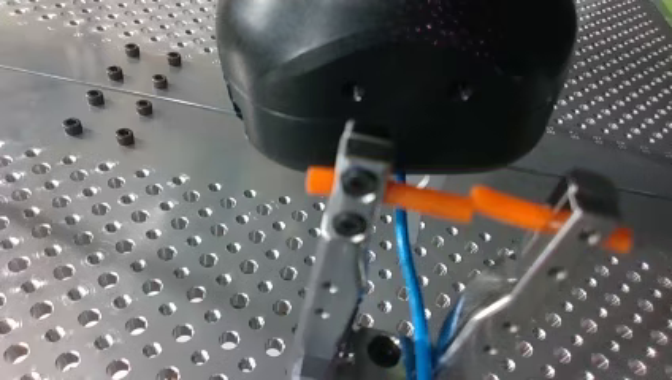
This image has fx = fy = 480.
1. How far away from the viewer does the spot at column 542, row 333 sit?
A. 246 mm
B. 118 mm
A. 246 mm
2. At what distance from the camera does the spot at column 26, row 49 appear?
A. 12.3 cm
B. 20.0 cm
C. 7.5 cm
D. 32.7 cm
D. 32.7 cm
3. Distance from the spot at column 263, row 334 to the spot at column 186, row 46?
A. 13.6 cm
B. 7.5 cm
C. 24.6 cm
C. 24.6 cm
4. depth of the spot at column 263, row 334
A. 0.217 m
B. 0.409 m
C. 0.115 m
A. 0.217 m
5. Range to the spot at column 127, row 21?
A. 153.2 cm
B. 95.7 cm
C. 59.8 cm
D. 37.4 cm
D. 37.4 cm
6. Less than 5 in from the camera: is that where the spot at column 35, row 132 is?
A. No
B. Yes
A. No
